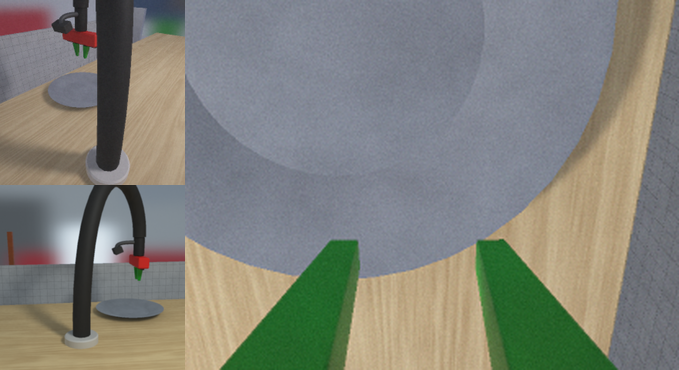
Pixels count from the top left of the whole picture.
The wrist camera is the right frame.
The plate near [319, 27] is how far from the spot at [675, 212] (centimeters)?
Somewhere around 83.5 cm.
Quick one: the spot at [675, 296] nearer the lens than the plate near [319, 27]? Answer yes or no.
No.
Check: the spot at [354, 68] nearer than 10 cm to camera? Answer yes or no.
No.
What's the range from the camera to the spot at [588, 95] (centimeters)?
19.9 cm, roughly.
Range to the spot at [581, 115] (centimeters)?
Estimated at 20.2 cm.
